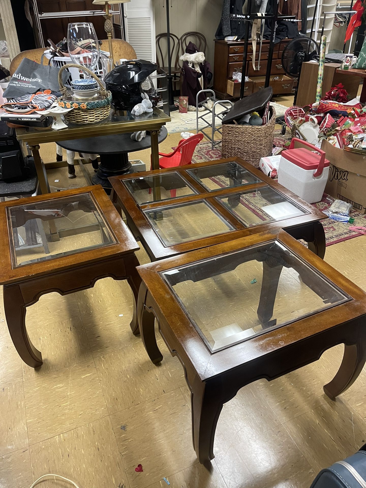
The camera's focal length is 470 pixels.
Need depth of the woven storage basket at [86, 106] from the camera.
2.25 meters
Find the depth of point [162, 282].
1.66 meters
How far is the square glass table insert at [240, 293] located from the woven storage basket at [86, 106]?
1.20 meters
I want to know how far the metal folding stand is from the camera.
3.46 meters
